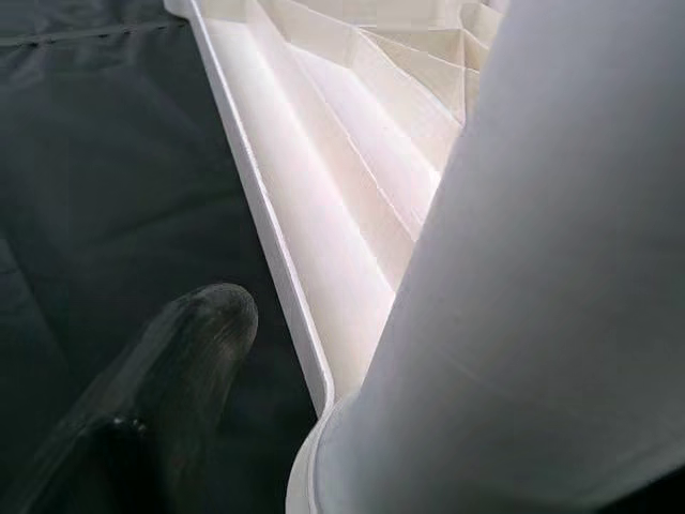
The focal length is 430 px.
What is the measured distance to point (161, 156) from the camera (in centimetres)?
30.1

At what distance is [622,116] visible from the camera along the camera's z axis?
2.98 inches

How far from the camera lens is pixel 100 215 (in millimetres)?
262

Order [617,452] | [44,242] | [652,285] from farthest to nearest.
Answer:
[44,242] > [617,452] > [652,285]

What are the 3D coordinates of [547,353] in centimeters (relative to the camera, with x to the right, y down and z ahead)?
(4.4, 2.2, 9.2)

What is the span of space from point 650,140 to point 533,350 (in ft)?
0.15

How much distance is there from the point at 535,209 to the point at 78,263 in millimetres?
238

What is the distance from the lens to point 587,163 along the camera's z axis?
0.08 metres

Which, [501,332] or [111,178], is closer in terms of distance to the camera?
[501,332]

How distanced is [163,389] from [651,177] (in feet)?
0.25

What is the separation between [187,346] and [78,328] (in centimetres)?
17.8

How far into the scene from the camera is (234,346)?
91 mm

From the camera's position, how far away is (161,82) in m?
0.36

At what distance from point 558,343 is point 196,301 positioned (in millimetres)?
75

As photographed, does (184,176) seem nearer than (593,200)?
No

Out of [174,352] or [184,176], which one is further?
[184,176]

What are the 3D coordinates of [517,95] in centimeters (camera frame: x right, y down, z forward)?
(3.7, -3.3, 9.1)

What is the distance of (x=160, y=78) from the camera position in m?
0.36

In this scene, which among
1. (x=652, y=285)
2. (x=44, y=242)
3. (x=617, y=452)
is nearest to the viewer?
(x=652, y=285)

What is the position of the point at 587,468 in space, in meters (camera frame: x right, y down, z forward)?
(0.051, 0.045, 0.090)

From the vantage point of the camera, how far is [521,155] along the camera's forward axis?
0.09 m

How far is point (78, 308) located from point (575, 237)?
0.23 m

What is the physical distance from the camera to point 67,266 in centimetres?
23.7
